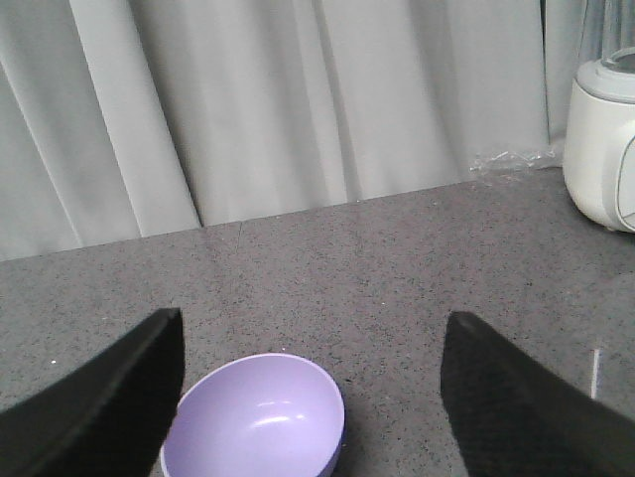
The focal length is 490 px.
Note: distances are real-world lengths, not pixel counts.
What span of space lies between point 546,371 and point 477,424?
0.019m

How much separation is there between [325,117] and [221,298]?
30.8cm

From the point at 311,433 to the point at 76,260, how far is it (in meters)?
0.514

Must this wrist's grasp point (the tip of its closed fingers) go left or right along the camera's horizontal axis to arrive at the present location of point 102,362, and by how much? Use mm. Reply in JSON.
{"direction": "left", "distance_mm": 38}

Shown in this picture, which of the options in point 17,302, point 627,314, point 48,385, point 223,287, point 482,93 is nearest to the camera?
point 627,314

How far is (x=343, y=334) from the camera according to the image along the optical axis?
51.1cm

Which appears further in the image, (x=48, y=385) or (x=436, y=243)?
(x=436, y=243)

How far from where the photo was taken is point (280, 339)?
0.518 meters

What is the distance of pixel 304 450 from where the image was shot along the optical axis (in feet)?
1.249

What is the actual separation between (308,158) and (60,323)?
399mm

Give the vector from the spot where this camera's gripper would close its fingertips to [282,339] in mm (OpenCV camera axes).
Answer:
(-35, 91, 397)

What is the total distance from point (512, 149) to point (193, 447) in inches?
24.83

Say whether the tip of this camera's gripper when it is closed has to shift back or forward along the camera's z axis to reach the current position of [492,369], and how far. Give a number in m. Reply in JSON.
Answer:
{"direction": "back", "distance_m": 0.027}

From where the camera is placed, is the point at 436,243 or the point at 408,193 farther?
the point at 408,193

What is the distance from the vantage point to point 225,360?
0.503m

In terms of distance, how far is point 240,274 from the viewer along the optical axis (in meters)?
0.641

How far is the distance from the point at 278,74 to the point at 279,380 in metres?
0.442

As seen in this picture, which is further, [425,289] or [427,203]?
[427,203]

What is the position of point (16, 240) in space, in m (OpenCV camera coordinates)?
(-0.463, 0.027, 0.771)

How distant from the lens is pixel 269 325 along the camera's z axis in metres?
0.541

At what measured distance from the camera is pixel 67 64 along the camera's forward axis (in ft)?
2.186

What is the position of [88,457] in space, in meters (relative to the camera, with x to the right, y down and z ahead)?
(-0.033, 0.034, 0.072)

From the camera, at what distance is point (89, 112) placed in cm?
69.8

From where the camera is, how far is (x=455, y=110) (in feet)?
2.452

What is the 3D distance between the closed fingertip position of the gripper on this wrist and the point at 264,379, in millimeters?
312

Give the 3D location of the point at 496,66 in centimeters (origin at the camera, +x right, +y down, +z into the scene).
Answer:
(26.0, -22.7, 71.3)

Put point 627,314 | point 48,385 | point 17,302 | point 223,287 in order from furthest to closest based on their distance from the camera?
point 17,302 → point 223,287 → point 48,385 → point 627,314
